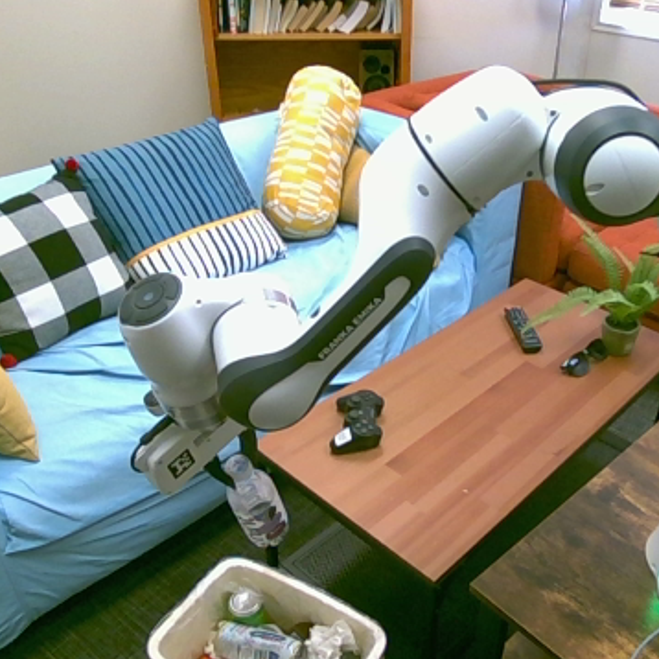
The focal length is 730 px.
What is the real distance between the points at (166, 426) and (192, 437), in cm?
3.6
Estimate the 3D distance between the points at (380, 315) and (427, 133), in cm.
17.2
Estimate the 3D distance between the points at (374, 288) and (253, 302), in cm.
14.8
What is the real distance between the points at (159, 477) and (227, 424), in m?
0.101
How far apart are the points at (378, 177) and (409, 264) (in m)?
0.088
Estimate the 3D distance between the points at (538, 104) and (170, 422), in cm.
51.5
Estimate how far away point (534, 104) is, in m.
0.652
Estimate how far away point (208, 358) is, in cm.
76.8
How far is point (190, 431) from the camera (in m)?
0.841
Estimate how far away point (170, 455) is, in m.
0.834
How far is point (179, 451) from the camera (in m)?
0.847
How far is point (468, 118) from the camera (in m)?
0.650
